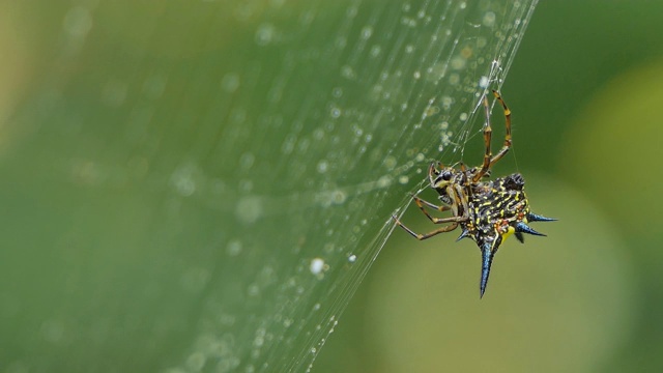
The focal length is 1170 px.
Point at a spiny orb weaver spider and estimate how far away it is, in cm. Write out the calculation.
Position in the image: (480, 200)
Opposite edges: (480, 295), (484, 96)
Apparent span = √((484 - 480)² + (295 - 96)²) = 199 px
Actual span ≈ 1.6 cm
Distance = focal length · actual span / apparent span = 1170 · 1.6 / 199 = 9.4 cm
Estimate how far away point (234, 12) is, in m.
0.121
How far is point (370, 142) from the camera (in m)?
0.097
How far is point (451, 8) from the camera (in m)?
0.086
